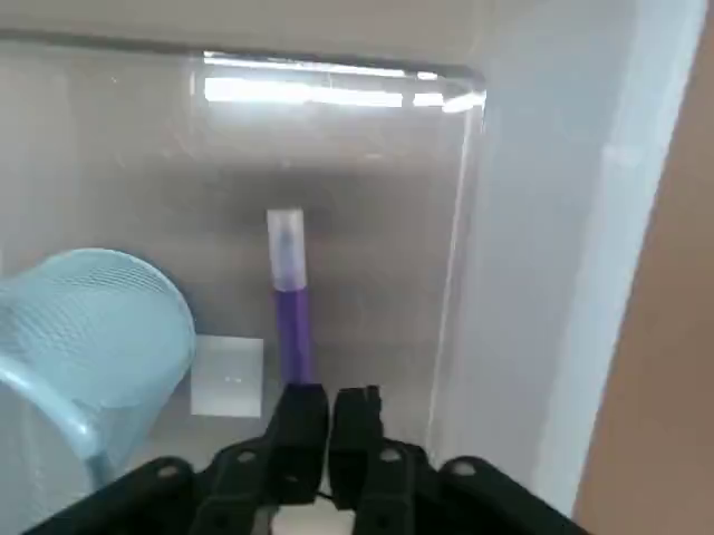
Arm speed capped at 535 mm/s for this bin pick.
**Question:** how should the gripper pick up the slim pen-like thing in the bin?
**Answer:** Close the jaws across its narrow width near the middle and squeeze gently so it doesn't roll or slip.

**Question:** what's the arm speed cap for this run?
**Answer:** 535 mm/s

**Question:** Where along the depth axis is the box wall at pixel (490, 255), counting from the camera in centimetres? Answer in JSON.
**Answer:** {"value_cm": 21.3}

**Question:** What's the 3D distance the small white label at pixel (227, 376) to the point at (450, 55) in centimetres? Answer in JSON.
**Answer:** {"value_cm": 18.4}

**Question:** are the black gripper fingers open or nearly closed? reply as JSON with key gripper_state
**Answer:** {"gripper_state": "nearly closed"}

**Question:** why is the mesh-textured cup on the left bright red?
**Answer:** It isn't red, it's light blue.

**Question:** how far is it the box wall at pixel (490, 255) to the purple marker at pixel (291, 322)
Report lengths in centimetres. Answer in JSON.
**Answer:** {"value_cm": 10.3}

